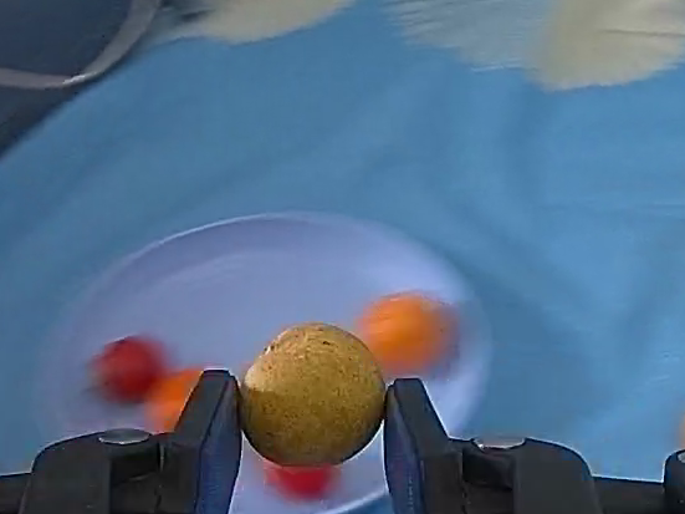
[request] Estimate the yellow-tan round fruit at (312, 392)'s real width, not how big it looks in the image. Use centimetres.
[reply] Best guess: 1.9 centimetres.
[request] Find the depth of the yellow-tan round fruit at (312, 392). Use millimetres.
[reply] That's 120 millimetres.
